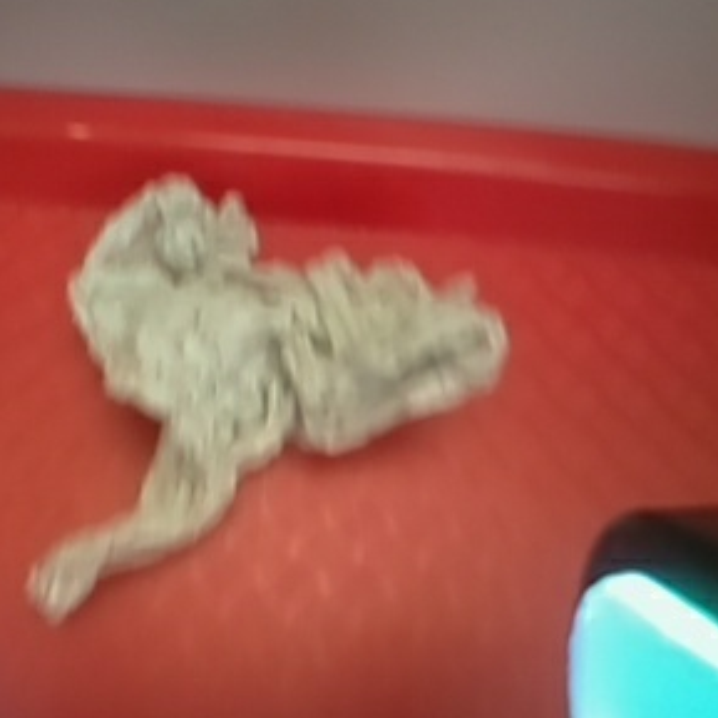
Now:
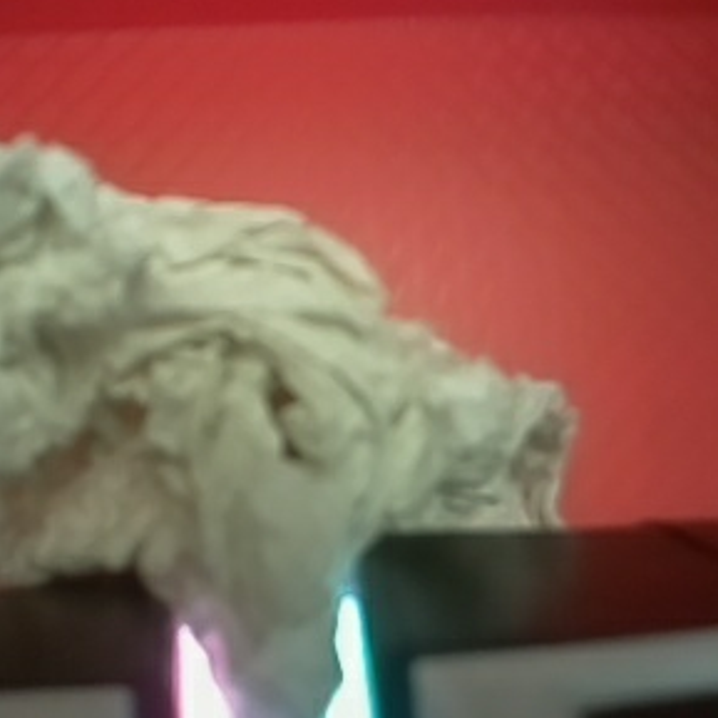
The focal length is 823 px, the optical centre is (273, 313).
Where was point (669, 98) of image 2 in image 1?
[708, 368]
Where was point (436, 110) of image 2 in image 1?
hidden
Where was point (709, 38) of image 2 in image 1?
out of view
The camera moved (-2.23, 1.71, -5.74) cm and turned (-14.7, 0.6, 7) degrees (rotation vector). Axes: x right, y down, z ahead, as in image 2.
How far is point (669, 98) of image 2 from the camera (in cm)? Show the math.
Same point in image 1: (708, 368)
Lens distortion: too large to triangulate
Depth by eye: about 22.1 cm
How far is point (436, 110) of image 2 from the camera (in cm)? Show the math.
Same point in image 1: hidden, so can't triangulate
Depth by eye: about 22.0 cm
